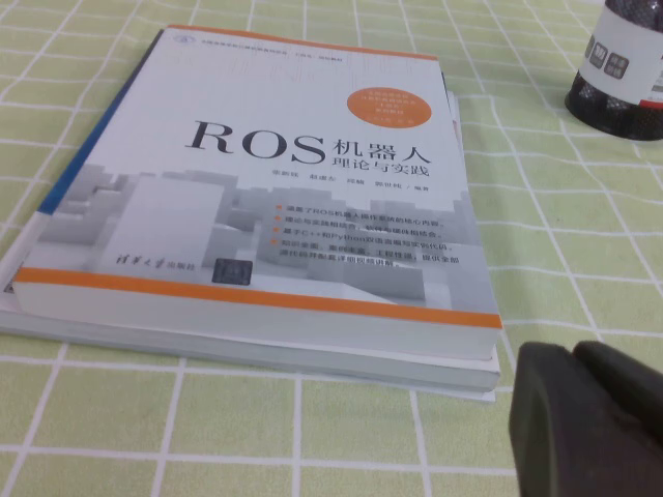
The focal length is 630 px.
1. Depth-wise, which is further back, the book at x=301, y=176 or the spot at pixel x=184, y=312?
the book at x=301, y=176
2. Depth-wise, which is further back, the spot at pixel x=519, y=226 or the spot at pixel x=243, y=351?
the spot at pixel x=519, y=226
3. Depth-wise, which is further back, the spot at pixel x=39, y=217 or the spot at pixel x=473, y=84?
the spot at pixel x=473, y=84
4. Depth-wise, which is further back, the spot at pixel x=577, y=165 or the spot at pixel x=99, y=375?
the spot at pixel x=577, y=165
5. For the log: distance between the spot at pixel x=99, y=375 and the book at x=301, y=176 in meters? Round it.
roughly 0.13 metres
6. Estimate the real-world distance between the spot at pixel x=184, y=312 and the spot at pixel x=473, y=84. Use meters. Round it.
roughly 0.33 metres
